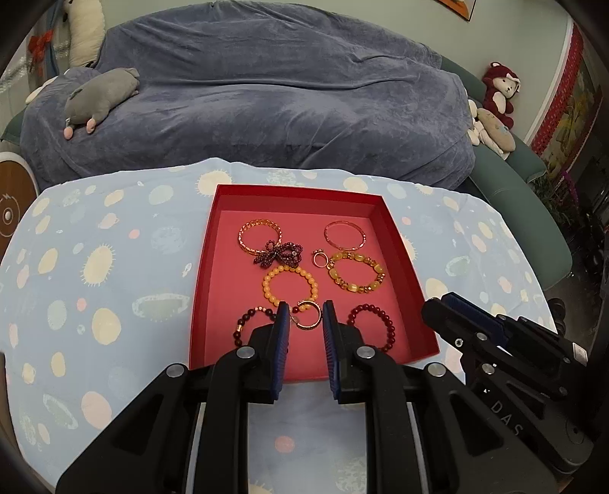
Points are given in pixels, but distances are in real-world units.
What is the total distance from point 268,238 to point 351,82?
3.560 feet

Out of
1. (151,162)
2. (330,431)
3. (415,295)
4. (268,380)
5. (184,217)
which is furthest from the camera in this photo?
(151,162)

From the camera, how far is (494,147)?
117.7 cm

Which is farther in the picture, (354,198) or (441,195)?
(441,195)

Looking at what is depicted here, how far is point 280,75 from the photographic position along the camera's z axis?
89.1 centimetres

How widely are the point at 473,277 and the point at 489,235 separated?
193 millimetres

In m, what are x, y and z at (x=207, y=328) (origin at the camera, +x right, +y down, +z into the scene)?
(-0.104, 0.087, 0.224)

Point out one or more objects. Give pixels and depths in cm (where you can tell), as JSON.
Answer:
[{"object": "sofa", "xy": [267, 95], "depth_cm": 77.6}, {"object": "pale blue cloth", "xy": [95, 266]}, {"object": "shallow red tray", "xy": [206, 274], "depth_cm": 23.7}, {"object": "red plush toy", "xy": [501, 93]}, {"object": "orange bead bracelet", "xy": [291, 285]}, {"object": "small ring", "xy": [319, 259]}]

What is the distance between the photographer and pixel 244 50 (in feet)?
2.59

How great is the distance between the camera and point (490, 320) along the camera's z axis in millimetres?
108

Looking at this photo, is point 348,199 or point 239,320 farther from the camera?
point 348,199

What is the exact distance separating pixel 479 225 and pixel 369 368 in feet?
1.85

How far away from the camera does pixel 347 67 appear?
92.5 cm

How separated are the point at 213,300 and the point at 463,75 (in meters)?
2.12

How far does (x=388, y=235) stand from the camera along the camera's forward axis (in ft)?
1.05

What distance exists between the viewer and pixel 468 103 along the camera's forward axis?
0.97 metres

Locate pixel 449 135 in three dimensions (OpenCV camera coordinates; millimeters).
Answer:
(732, -565, 922)

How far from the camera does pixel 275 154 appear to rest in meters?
0.79
